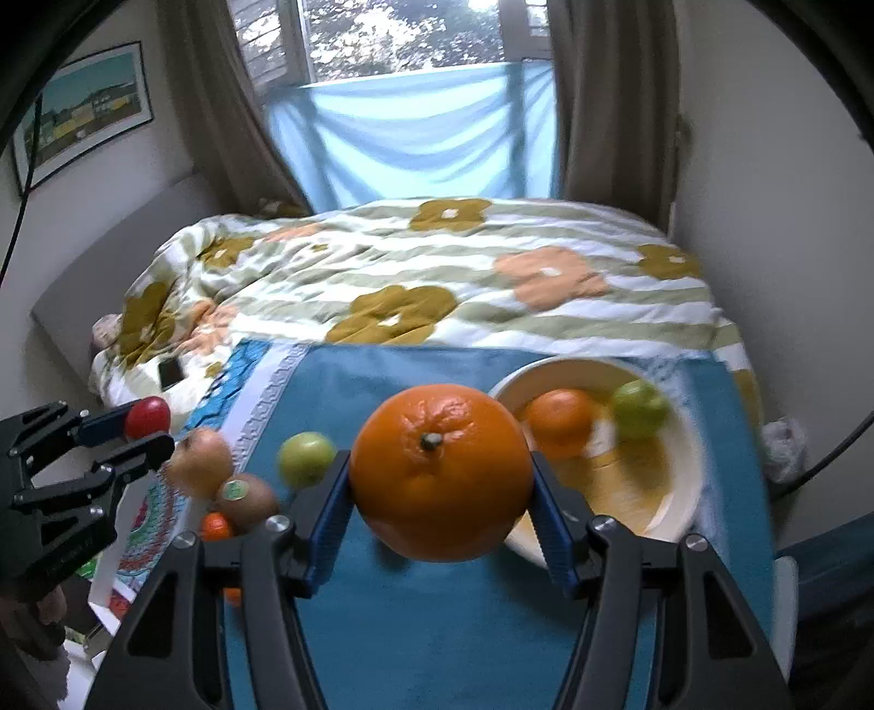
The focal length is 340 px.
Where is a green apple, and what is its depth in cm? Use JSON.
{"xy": [638, 405], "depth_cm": 23.8}
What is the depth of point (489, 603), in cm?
19.7
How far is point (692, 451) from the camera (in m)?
0.22
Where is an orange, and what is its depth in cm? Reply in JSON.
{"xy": [441, 477], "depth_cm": 8.4}
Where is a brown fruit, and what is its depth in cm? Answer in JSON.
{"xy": [247, 501], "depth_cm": 23.2}
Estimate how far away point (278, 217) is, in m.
1.39
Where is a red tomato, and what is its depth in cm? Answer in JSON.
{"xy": [150, 415], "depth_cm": 13.5}
